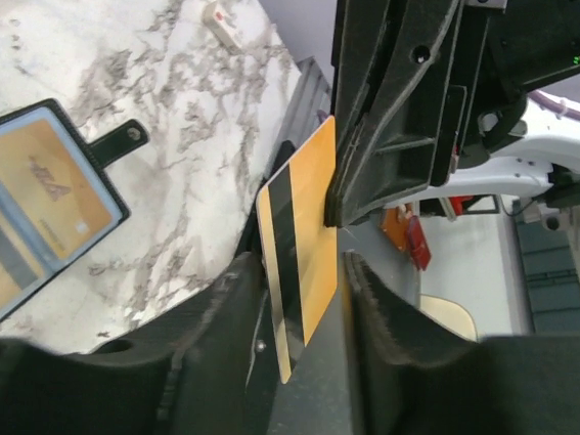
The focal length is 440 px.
Q1. Which way, left or right, is the correct direction to pan the camera to centre the card holder at pixel (4, 203)?
A1. left

Q2. If a wipe transition reveals the image starting from the left edge, is the gripper revealed after or before the gold credit card at pixel (25, 155)?
A2. after

